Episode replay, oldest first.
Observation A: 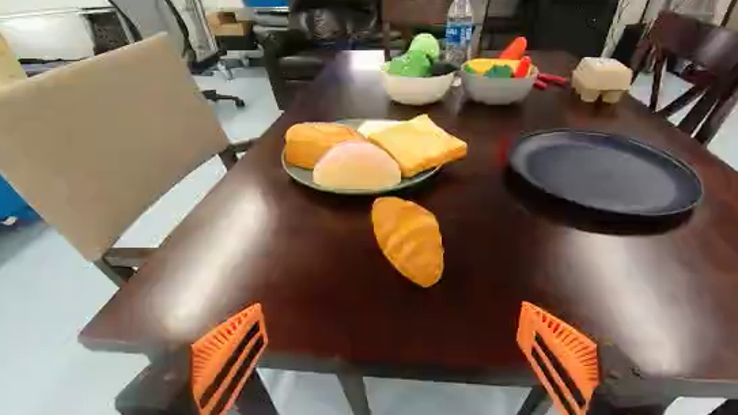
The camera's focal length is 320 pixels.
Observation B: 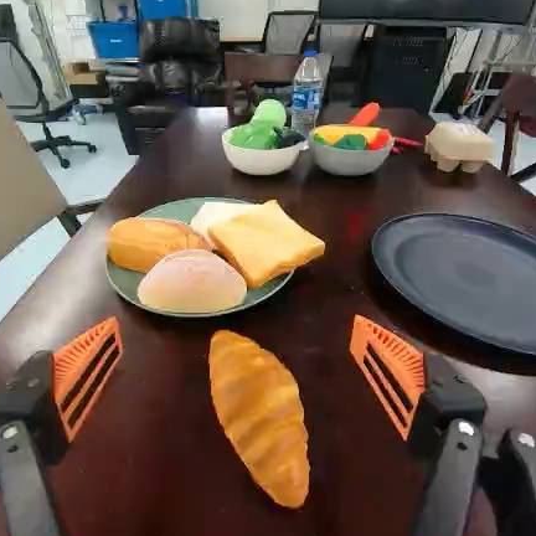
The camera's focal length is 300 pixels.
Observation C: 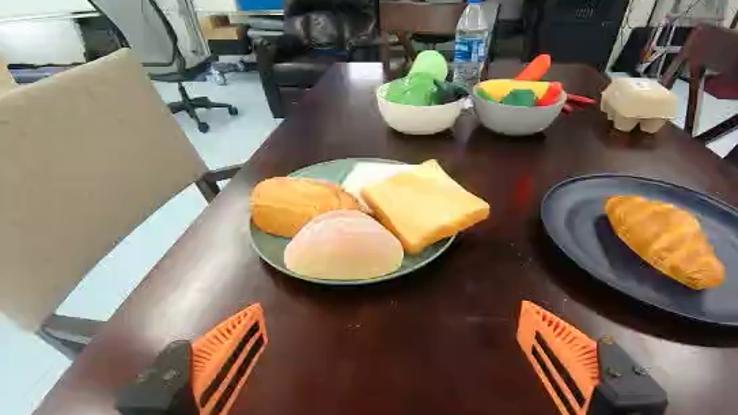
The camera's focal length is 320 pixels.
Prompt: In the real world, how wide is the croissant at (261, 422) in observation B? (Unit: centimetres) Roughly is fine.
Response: I'd say 6 centimetres.

